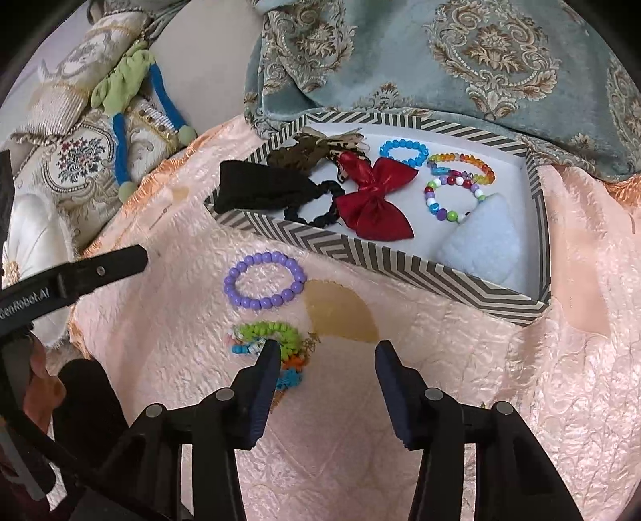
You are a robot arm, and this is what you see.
Q: How far is the red bow seen at (372,196) located from the pale blue cloth seen at (480,244) in cm? Round it.
A: They're about 10 centimetres apart.
Q: Give the depth of the red bow seen at (372,196) relative to the camera. Use cm. Round it.
A: Approximately 20 centimetres.
Q: How far into the scene is the black scrunchie seen at (312,204), counting from the camera in cm? Round it.
A: It's 24 centimetres away.
Q: Which one's nearer, the striped box seen at (385,264) or the surface at (382,244)?
A: It looks like the striped box seen at (385,264) is nearer.
Q: I need to know which of the surface at (178,184) and the pale blue cloth seen at (480,244) is farther from the camera.
A: It's the surface at (178,184).
